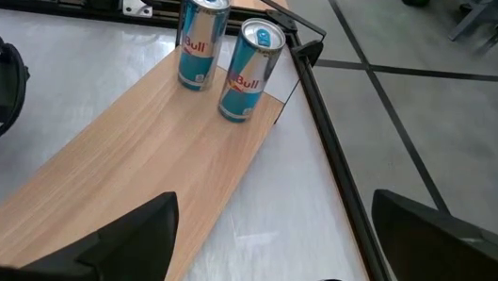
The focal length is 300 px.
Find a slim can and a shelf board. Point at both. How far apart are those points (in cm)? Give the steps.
Slim can: pixel (200, 26), depth ≈ 35.9 cm
Shelf board: pixel (160, 145), depth ≈ 38.5 cm
Difference in the image plane ≈ 15.0 cm
Depth difference = 38.5 − 35.9 = 2.6 cm
Straight-line distance = √(difference in the image plane² + depth difference²) = √(15.0² + 2.6²) = 15.2 cm
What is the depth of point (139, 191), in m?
0.347
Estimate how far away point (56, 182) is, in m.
0.328
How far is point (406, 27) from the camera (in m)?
2.737
